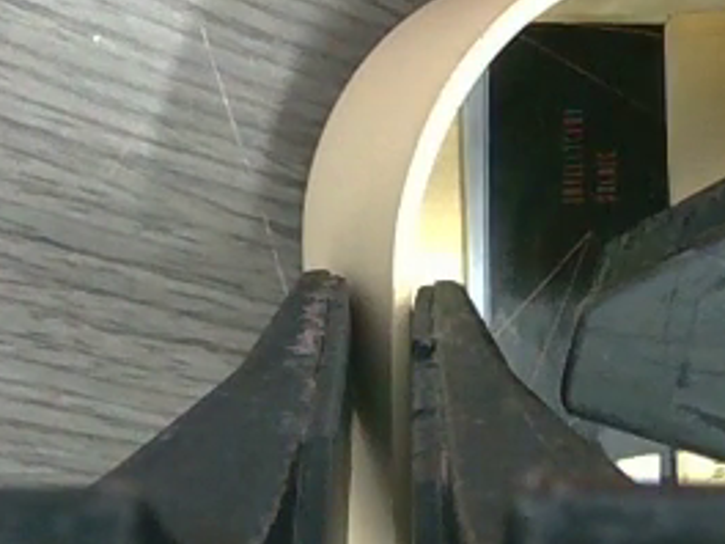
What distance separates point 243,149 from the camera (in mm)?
167

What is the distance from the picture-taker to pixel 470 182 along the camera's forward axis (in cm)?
17.6

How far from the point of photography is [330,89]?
0.171m

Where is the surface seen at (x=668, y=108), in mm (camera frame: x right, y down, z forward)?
(49, -26, 186)

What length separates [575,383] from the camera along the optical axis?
12.0cm

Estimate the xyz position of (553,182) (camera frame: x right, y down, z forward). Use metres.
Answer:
(0.029, -0.014, 0.182)

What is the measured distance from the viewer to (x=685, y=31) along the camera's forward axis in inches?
7.24

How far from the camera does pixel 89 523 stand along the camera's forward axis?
40mm

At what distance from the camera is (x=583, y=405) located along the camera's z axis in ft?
0.393

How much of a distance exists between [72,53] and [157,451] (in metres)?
0.079

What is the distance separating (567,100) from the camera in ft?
0.590

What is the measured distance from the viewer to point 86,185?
6.27 inches

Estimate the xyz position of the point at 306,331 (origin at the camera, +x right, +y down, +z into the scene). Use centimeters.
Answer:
(-0.6, 0.6, 12.7)
